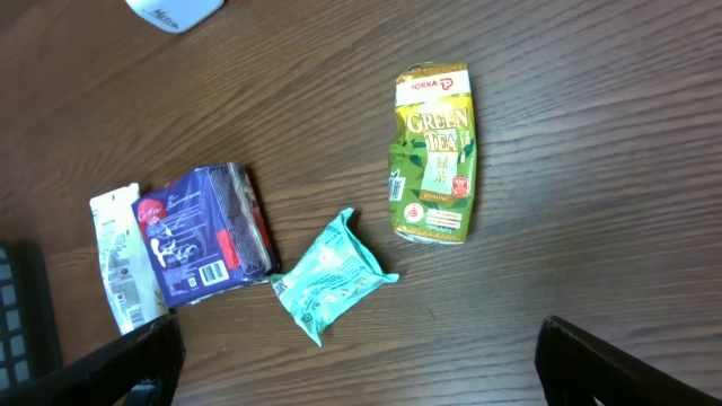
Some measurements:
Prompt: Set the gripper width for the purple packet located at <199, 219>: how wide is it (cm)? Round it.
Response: Roughly 13 centimeters

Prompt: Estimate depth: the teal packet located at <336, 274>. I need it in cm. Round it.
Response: Roughly 32 centimeters

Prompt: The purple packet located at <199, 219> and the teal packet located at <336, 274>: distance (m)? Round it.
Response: Roughly 0.14 meters

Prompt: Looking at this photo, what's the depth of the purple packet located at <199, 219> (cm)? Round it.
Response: Roughly 35 centimeters

